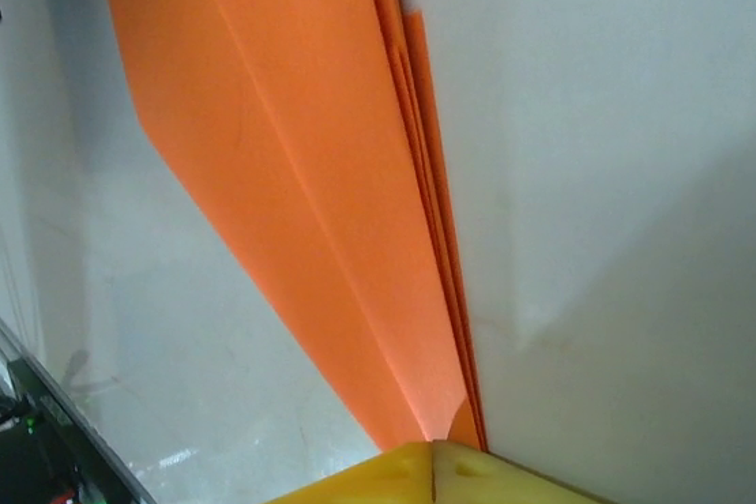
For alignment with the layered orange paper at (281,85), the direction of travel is left.
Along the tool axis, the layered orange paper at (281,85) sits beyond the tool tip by 1.0 inches.
